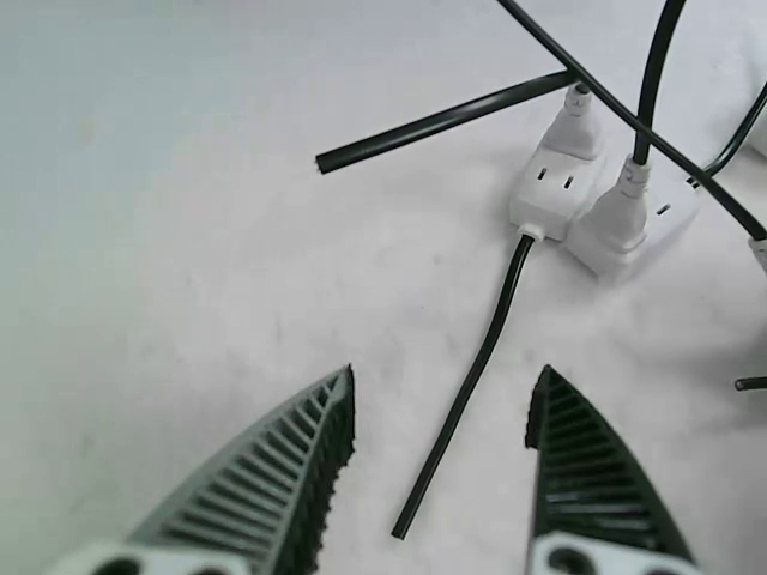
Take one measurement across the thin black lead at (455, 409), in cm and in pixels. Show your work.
True span ≈ 13.8 cm
Opposite edges: (400, 538), (532, 236)
Apparent span = √((532 - 400)² + (538 - 236)²) = 330 px
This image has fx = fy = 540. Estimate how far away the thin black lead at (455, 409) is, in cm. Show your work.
Distance = focal length · true span / apparent span = 540 · 13.8 / 330 = 22.6 cm
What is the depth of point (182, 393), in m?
0.23
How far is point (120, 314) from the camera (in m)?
0.26
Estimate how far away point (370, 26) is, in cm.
35.7
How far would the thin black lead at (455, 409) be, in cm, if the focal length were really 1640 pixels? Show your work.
Distance = focal length · true span / apparent span = 1640 · 13.8 / 330 = 68.6 cm
